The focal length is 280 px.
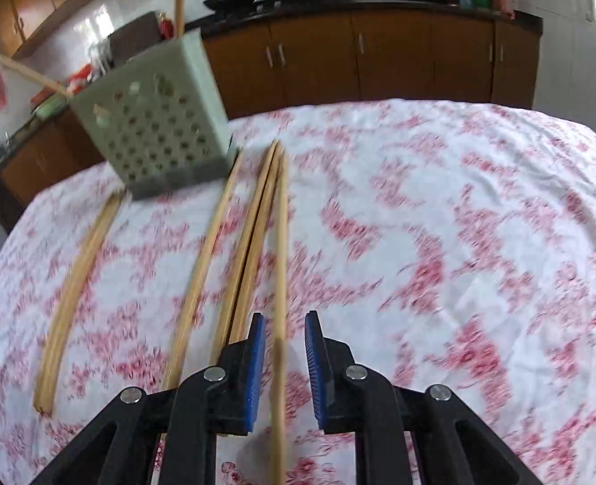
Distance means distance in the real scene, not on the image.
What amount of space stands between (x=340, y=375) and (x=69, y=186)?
1.769 feet

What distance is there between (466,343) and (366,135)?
8.84 inches

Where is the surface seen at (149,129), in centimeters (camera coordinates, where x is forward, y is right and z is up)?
(20.7, -13.1, 10.3)

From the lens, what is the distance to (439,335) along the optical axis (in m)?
0.13

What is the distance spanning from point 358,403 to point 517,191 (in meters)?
0.24

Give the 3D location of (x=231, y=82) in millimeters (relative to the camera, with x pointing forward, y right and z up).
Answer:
(1185, -324, 804)

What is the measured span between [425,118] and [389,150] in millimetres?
98

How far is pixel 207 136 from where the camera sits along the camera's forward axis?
0.23 m

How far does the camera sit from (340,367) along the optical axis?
0.08 metres

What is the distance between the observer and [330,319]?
147 millimetres

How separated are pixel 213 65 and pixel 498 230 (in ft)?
4.56

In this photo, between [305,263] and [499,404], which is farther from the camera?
[305,263]

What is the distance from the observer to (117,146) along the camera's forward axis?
213 mm

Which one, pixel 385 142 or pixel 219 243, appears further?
pixel 385 142

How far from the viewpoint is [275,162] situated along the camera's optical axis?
253 mm

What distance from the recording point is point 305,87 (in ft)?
3.98

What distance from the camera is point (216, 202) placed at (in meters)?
0.23

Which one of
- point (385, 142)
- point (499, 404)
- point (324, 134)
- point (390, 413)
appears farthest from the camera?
point (324, 134)

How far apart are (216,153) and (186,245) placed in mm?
93

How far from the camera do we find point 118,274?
0.20 m

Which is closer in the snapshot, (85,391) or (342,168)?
(85,391)

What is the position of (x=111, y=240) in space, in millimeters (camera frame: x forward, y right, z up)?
(232, -187, 4)

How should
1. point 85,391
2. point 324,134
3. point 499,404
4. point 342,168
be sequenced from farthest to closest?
point 324,134 → point 342,168 → point 85,391 → point 499,404
